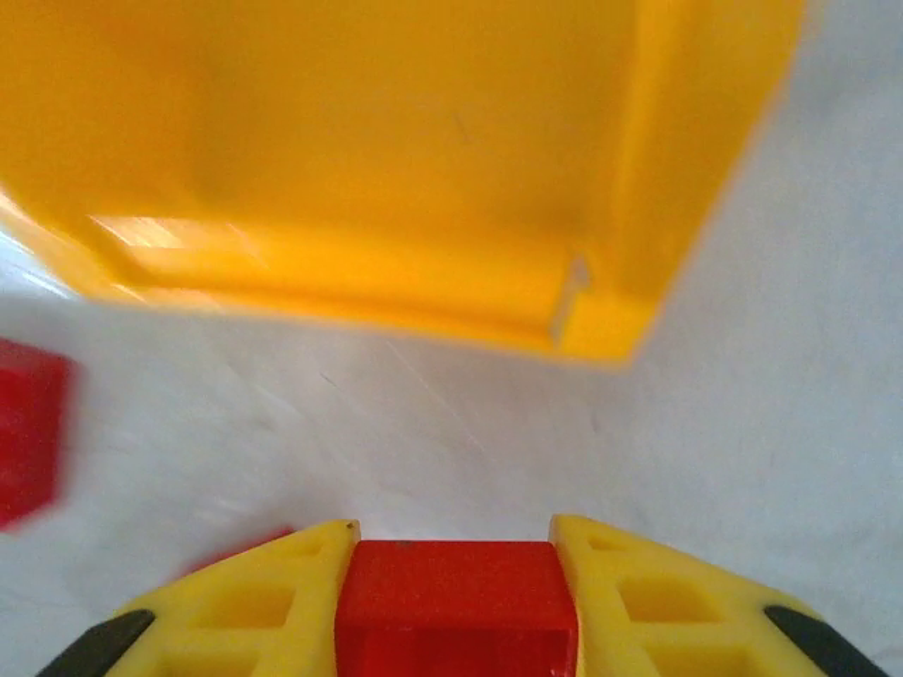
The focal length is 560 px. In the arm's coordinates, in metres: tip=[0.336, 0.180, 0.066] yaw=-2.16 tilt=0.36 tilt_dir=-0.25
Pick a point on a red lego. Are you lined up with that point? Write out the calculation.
Red lego: pixel (455, 628)
Spot straight below the gripper: (453, 549)
Gap right in the picture ≈ 0.004 m
Gap up in the picture ≈ 0.005 m (as if seen from straight overhead; perspective puts the point's pixel below the landing spot)
Picture right, in the arm's axes = (cos(yaw), sin(yaw)) = (cos(-2.16), sin(-2.16)) = (-0.556, -0.831)
Picture up, in the arm's axes = (-sin(yaw), cos(yaw)) = (0.831, -0.556)
Move = gap right · picture right + gap up · picture up = 0.004 · (-0.556, -0.831) + 0.005 · (0.831, -0.556) = (0.002, -0.006) m
Target = tip + move = (0.336, 0.180) + (0.002, -0.006) = (0.338, 0.174) m
Distance to move = √(0.002² + (-0.006)²) = 0.006 m
Lined up (within 0.02 m)? 0.006 < 0.02, so yes
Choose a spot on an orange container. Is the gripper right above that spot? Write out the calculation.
Orange container: pixel (423, 169)
Spot straight below the gripper: (453, 549)
Gap right in the picture ≈ -0.012 m
Gap up in the picture ≈ 0.072 m
Picture right, in the arm's axes = (cos(yaw), sin(yaw)) = (cos(-2.16), sin(-2.16)) = (-0.556, -0.831)
Picture up, in the arm's axes = (-sin(yaw), cos(yaw)) = (0.831, -0.556)
Move = gap right · picture right + gap up · picture up = -0.012 · (-0.556, -0.831) + 0.072 · (0.831, -0.556) = (0.067, -0.030) m
Target = tip + move = (0.336, 0.180) + (0.067, -0.030) = (0.403, 0.150) m
Distance to move = √(0.067² + (-0.030)²) = 0.073 m
Lined up (within 0.02 m)? 0.073 ≥ 0.02, so no
